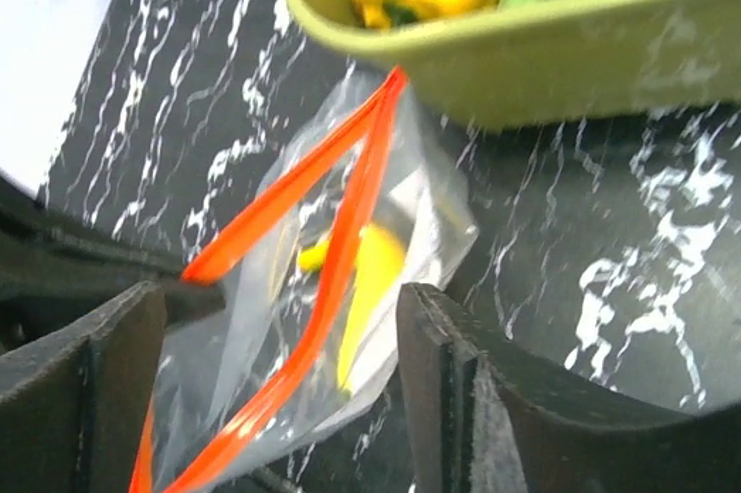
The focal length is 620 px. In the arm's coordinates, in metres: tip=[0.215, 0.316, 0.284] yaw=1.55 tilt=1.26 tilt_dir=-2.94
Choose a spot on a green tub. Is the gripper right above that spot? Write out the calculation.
Green tub: at (706, 37)
Where the gripper would land: (543, 368)
Error right in the image ≈ 0.109 m
Error up in the image ≈ 0.119 m
Image right, in the arm's axes = (cos(yaw), sin(yaw)) = (cos(1.55), sin(1.55)) = (0.021, 1.000)
Image up, in the arm's axes = (-sin(yaw), cos(yaw)) = (-1.000, 0.021)
Move = error right × image right + error up × image up = 0.109 × (0.021, 1.000) + 0.119 × (-1.000, 0.021) = (-0.117, 0.111) m
Goal = tip + move = (0.215, 0.316) + (-0.117, 0.111) = (0.098, 0.427) m
Distance to move = √((-0.117)² + 0.111²) = 0.161 m
Lined up (within 0.02 m)? 0.161 ≥ 0.02, so no
